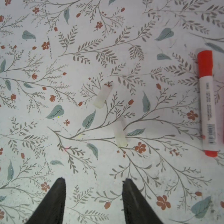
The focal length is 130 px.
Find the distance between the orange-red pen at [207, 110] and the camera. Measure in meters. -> About 0.19 meters
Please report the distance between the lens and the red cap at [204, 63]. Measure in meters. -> About 0.20 meters
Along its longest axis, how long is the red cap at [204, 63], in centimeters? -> About 4 centimeters
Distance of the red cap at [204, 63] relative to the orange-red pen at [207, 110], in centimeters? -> About 7 centimeters
